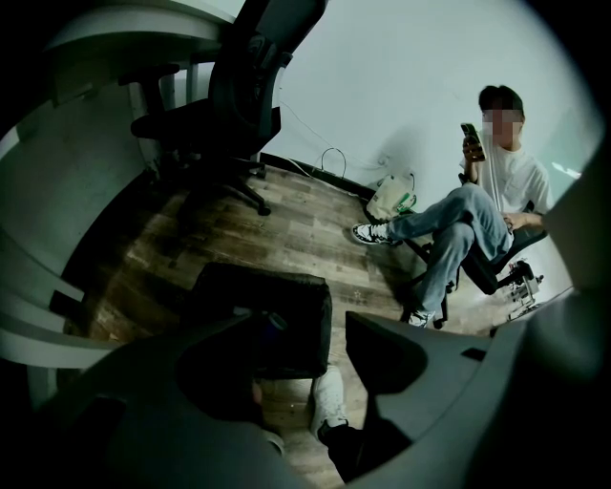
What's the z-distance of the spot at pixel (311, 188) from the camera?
103.0 cm.
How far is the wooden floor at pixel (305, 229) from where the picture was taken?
78.9 cm.
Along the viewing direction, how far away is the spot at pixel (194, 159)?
83.8 cm.
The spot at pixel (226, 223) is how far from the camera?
66.2 cm.
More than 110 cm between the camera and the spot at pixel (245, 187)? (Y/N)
N.
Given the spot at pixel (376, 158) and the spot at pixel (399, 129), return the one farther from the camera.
The spot at pixel (376, 158).
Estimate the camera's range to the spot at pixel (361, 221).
99.6 cm.
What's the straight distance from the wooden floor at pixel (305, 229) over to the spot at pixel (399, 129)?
92.8 cm.
